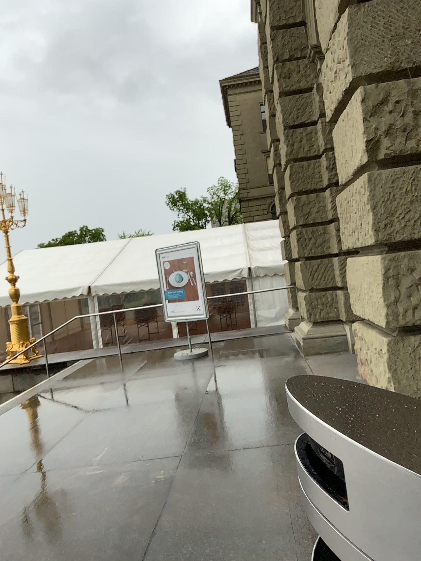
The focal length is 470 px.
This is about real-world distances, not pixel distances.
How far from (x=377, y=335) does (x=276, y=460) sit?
4.26 ft

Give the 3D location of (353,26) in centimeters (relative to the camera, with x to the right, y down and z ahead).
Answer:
(86, -153, 284)

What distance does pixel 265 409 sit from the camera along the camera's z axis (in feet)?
15.2

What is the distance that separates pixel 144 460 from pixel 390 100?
3193 mm

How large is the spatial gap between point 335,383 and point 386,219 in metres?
2.20

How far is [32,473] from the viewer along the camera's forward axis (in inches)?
156

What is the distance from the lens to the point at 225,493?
3094 mm

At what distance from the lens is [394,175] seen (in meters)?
2.77

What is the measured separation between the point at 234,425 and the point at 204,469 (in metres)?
0.88

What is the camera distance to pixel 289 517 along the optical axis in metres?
2.70

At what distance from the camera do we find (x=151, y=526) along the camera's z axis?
283 cm

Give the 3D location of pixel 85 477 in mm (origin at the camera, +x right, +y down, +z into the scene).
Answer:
(-981, 1552, 3658)

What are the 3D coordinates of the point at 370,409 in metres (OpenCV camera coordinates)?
(0.25, 0.20, 0.73)

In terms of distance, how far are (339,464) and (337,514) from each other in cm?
14

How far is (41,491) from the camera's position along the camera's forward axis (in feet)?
11.6

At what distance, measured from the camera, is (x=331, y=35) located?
328 cm

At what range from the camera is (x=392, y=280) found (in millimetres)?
2742
